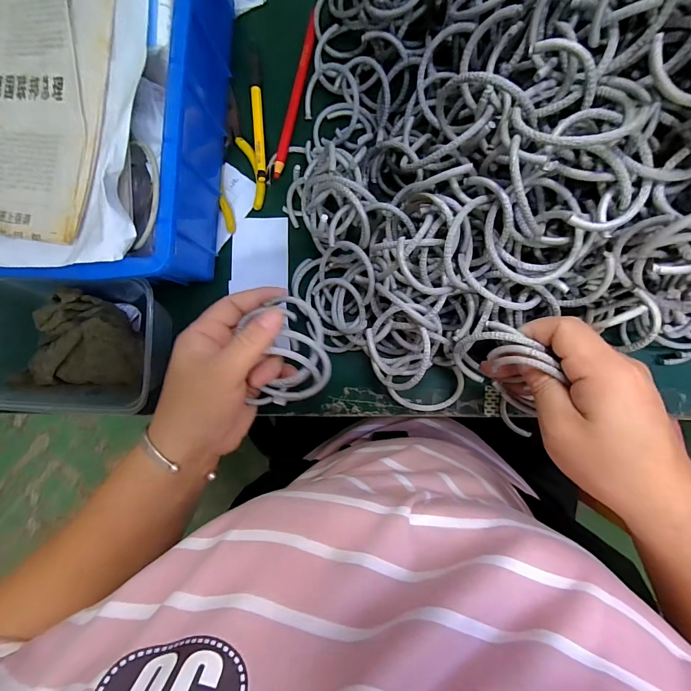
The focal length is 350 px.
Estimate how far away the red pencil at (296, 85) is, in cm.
31.4
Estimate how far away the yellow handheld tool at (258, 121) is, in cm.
31.5
